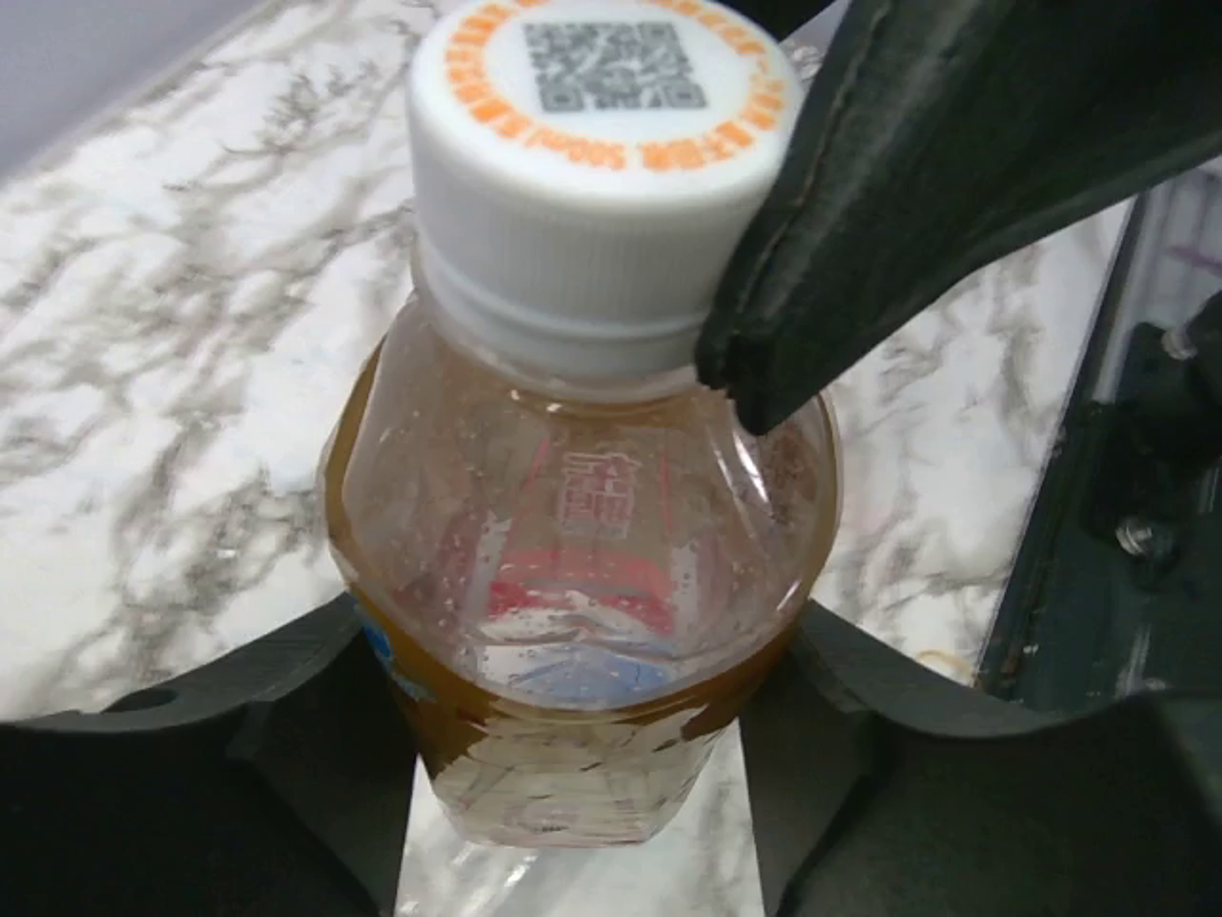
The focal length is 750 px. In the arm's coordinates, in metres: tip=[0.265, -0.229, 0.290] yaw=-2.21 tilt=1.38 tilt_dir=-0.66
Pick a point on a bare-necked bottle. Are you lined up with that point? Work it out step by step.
Bare-necked bottle: at (579, 562)
Going straight down, the gripper lands at: (583, 562)
Offset right in the picture: about -0.003 m
Offset up in the picture: about -0.025 m
Picture right, in the arm's axes = (cos(yaw), sin(yaw)) = (cos(-2.21), sin(-2.21)) = (-0.597, -0.803)
Picture up, in the arm's axes = (-sin(yaw), cos(yaw)) = (0.803, -0.597)
Move = offset right * picture right + offset up * picture up = -0.003 * (-0.597, -0.803) + (-0.025) * (0.803, -0.597) = (-0.018, 0.017) m
Target = tip + move = (0.265, -0.229) + (-0.018, 0.017) = (0.247, -0.212) m
Distance to move = sqrt((-0.018)^2 + 0.017^2) = 0.025 m
Lined up (within 0.02 m)? 0.025 >= 0.02, so no
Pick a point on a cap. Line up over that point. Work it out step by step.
Cap: at (600, 142)
Going straight down, the gripper lands at: (583, 562)
Offset right in the picture: about -0.003 m
Offset up in the picture: about -0.007 m, after correcting for the viewing angle (in raw pixels, the point is above the landing spot)
Picture right, in the arm's axes = (cos(yaw), sin(yaw)) = (cos(-2.21), sin(-2.21)) = (-0.597, -0.803)
Picture up, in the arm's axes = (-sin(yaw), cos(yaw)) = (0.803, -0.597)
Move = offset right * picture right + offset up * picture up = -0.003 * (-0.597, -0.803) + (-0.007) * (0.803, -0.597) = (-0.004, 0.007) m
Target = tip + move = (0.265, -0.229) + (-0.004, 0.007) = (0.261, -0.222) m
Distance to move = sqrt((-0.004)^2 + 0.007^2) = 0.008 m
Lined up before moving (within 0.02 m)? 0.008 < 0.02, so yes
